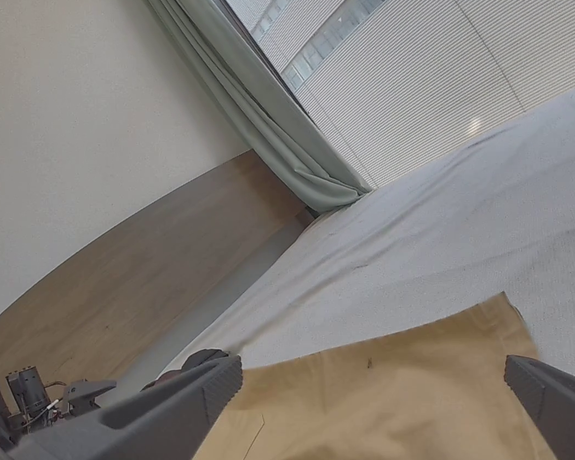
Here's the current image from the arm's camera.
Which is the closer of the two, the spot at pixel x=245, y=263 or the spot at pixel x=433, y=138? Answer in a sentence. Of the spot at pixel x=433, y=138 and the spot at pixel x=245, y=263, the one nearer the lens is the spot at pixel x=433, y=138.
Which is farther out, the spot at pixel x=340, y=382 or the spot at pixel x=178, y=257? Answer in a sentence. Between the spot at pixel x=340, y=382 and the spot at pixel x=178, y=257, the one lying at greater depth is the spot at pixel x=178, y=257.
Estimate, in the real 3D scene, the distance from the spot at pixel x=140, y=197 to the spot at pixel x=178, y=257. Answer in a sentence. From the spot at pixel x=140, y=197 to the spot at pixel x=178, y=257 it is 28.4 cm.
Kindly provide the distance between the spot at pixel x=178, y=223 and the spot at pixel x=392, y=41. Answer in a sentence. Taking depth into account, the spot at pixel x=178, y=223 and the spot at pixel x=392, y=41 are 104.8 cm apart.
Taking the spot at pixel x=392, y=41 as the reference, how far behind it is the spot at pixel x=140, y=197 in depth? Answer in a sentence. Compared with the spot at pixel x=392, y=41, the spot at pixel x=140, y=197 is farther from the lens by 24.2 cm.
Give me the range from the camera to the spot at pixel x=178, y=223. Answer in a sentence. In camera coordinates, the spot at pixel x=178, y=223 has a depth of 110.6 cm.
